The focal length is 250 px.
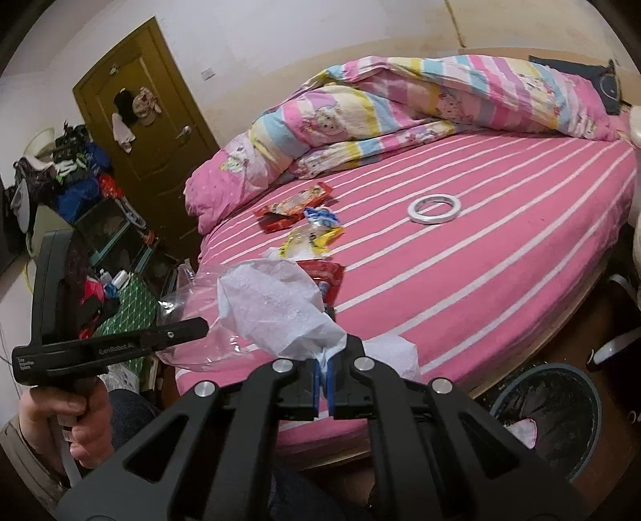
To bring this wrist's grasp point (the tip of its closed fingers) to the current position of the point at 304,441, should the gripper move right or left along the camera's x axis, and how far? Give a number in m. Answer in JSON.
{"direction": "left", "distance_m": 0.025}

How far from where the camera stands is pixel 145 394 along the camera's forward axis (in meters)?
0.882

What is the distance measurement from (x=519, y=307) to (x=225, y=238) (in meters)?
0.709

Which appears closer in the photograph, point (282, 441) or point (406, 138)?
point (282, 441)

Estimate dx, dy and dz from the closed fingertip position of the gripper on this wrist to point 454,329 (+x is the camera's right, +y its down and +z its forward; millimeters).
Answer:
(174, 58, 152)

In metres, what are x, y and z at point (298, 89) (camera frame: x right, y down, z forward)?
(-0.084, -0.604, 0.740)

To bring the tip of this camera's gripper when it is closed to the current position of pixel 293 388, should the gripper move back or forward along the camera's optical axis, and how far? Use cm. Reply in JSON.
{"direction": "back", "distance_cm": 5.4}

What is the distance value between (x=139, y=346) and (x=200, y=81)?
192.4 centimetres

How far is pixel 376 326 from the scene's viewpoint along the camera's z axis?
1.013 ft

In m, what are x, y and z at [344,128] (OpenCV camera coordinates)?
(0.070, -0.387, 0.665)

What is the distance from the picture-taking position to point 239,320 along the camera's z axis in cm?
9.6

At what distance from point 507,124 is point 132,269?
7.007 ft

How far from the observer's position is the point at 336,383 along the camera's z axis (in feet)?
0.250

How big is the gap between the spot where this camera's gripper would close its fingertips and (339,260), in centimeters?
29.2

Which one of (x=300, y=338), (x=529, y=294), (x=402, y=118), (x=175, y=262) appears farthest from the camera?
(x=175, y=262)

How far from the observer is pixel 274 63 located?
1.359m

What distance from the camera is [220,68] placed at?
127.6 cm

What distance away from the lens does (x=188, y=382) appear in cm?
33.2

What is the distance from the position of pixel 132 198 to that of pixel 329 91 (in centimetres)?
181.5

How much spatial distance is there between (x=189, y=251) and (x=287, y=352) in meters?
2.207

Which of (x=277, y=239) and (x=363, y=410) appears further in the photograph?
(x=277, y=239)

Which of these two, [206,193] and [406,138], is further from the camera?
[206,193]

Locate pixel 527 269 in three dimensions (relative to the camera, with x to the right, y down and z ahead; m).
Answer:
(0.309, 0.017, 0.276)

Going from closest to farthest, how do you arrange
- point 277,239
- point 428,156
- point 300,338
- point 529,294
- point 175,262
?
point 300,338 → point 529,294 → point 277,239 → point 428,156 → point 175,262

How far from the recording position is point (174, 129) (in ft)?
4.579

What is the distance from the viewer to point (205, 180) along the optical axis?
784 millimetres

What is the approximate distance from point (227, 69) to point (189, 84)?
29.8cm
